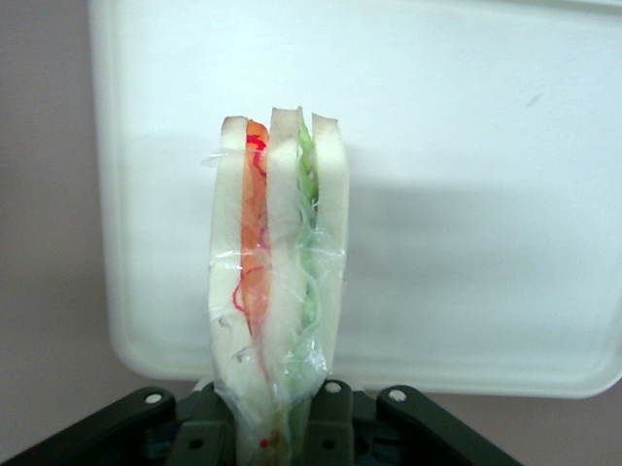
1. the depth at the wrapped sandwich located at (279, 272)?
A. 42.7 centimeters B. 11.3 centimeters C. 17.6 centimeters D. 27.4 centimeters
B.
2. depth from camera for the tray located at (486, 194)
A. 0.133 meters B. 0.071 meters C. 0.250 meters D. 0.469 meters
C.
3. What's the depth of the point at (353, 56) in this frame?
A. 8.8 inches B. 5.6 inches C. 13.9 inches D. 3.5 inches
A.
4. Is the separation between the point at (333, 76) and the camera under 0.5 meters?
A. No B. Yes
B.
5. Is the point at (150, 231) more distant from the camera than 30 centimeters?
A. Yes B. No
B.
